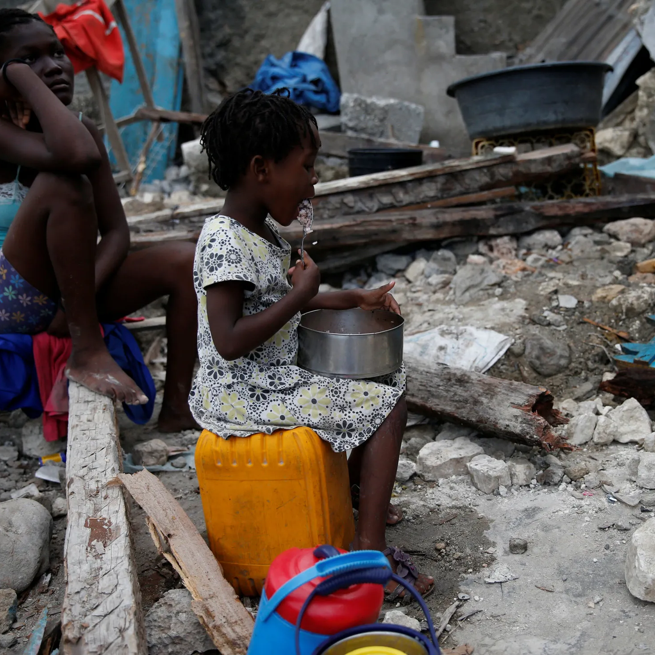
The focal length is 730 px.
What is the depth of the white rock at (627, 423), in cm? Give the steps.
Opposite edges: (628, 398), (640, 442)
Actual span ~ 17.2 cm
Span in the image = sqrt((640 - 628)**2 + (442 - 398)**2) = 46 px
Depth = focal length * actual span / span in the image = 730 * 17.2 / 46 = 273.0 cm
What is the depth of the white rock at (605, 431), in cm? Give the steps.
Opposite edges: (604, 414), (604, 444)
Actual span ~ 11.3 cm
Span in the image = 444 - 414 = 30 px
Depth = focal length * actual span / span in the image = 730 * 11.3 / 30 = 275.0 cm
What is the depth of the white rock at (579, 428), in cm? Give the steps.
Opposite edges: (581, 413), (581, 444)
Actual span ~ 11.8 cm
Span in the image = 444 - 413 = 31 px
Depth = focal length * actual span / span in the image = 730 * 11.8 / 31 = 277.9 cm
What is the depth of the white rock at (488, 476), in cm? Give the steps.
Opposite edges: (477, 455), (492, 492)
Actual span ~ 13.8 cm
Span in the image = sqrt((492 - 477)**2 + (492 - 455)**2) = 40 px
Depth = focal length * actual span / span in the image = 730 * 13.8 / 40 = 251.8 cm
